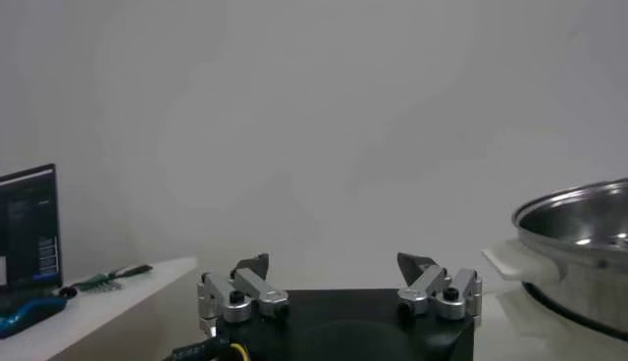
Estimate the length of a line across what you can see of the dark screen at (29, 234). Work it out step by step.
Actual span ≈ 23.8 cm
Endpoints: (25, 169), (33, 287)
Span in the image = √((33 − 25)² + (287 − 169)²) = 118 px
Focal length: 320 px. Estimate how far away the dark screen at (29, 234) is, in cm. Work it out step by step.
Depth = focal length × actual span ÷ span in the image = 320 × 23.8 ÷ 118 = 64.5 cm
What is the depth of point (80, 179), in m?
0.795
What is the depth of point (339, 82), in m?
0.668
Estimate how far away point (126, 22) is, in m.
0.745
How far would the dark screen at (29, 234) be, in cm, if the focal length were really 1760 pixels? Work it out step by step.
Depth = focal length × actual span ÷ span in the image = 1760 × 23.8 ÷ 118 = 355.0 cm
